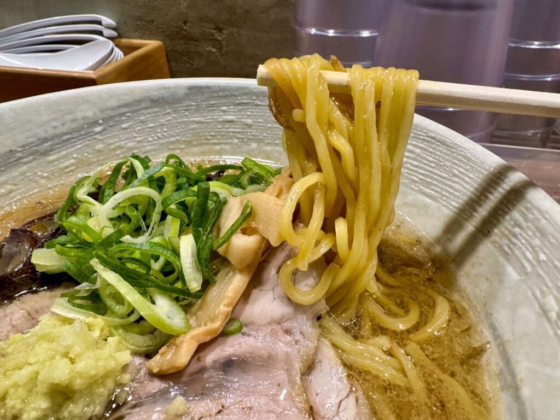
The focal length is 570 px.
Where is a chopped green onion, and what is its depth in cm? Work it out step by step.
Location: (146, 308)
Endpoints: (90, 262), (187, 330)
Size in pixels = sqrt((187 - 90)^2 + (330 - 262)^2) = 118 px
True size: about 3.0 cm
Depth = focal length * true size / size in pixels = 570 * 3.0 / 118 = 14.5 cm
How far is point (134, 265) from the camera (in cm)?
15.0
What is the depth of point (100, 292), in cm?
14.8
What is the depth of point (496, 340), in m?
0.157
